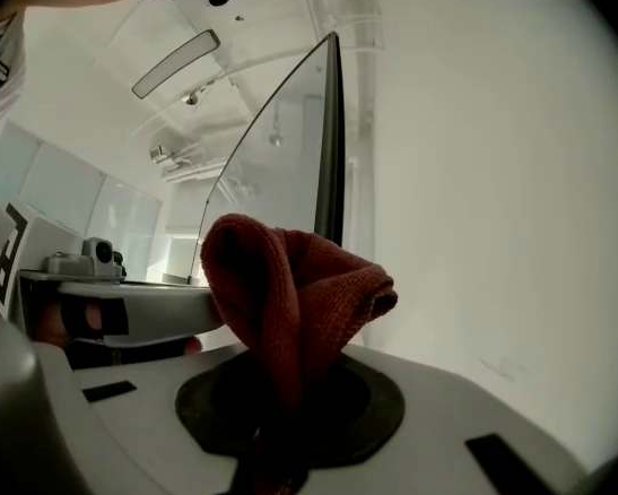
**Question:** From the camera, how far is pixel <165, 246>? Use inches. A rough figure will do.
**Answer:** roughly 112 in

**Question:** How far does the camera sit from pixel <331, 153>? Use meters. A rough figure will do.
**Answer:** roughly 0.16 m

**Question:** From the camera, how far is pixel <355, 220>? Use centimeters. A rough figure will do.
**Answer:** roughly 211 cm

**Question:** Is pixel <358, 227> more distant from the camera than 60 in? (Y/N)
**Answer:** Y

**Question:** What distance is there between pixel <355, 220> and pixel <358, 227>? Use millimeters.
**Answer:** roughly 97 mm

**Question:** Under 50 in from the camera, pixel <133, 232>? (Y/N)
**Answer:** N

